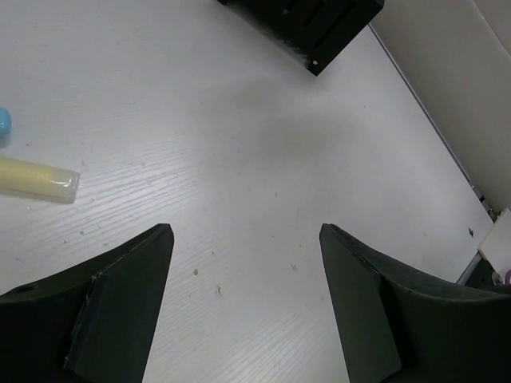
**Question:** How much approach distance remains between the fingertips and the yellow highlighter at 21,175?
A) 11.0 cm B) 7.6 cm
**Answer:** B) 7.6 cm

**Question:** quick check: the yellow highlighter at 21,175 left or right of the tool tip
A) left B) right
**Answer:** A) left

